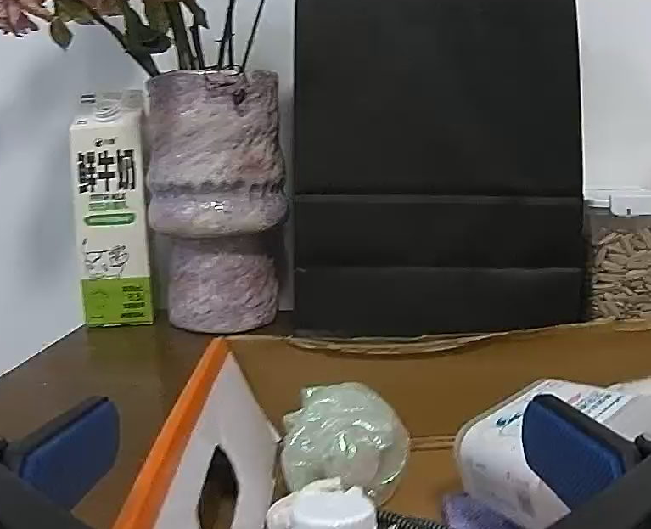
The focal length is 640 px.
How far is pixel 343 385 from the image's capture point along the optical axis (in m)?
0.306

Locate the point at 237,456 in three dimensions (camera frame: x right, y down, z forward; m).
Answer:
(-0.041, 0.089, 0.282)

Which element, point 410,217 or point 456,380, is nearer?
point 456,380

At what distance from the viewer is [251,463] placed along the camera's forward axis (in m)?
0.294

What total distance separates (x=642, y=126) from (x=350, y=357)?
46.5 centimetres

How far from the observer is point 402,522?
0.765 ft

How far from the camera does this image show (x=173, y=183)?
0.558 m

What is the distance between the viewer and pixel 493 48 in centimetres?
51.4

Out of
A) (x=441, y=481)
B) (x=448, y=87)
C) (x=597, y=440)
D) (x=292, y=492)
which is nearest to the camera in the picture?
(x=597, y=440)

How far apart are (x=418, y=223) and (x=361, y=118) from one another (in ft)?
0.344

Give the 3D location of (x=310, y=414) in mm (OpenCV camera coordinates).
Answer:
(-7, 71, 296)

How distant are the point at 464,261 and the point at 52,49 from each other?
20.95 inches

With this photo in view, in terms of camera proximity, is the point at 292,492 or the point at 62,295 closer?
the point at 292,492

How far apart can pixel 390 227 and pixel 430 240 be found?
38 mm

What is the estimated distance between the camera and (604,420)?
217 mm

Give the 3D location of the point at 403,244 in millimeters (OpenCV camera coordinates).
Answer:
(68, -18, 553)

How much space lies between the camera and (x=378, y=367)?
34.7cm

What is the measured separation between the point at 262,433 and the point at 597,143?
484 millimetres

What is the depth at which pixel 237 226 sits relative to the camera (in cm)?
56.4

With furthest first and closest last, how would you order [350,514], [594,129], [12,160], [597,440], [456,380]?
[12,160]
[594,129]
[456,380]
[350,514]
[597,440]

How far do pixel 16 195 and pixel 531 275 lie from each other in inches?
23.66

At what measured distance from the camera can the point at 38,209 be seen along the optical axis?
71.8 cm
